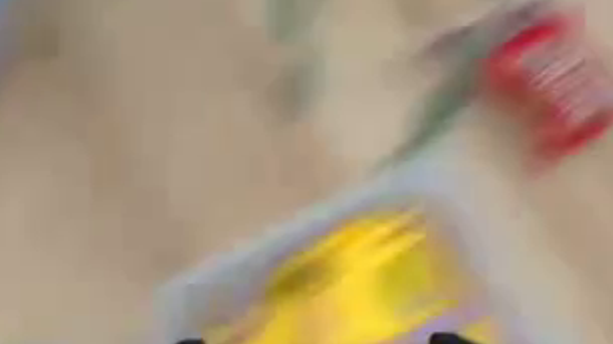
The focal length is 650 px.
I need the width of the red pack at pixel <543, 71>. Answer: Approximately 6.2 cm.
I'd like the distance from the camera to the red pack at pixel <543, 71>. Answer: Approximately 41.6 cm.
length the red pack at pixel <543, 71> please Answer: Approximately 9.3 cm.
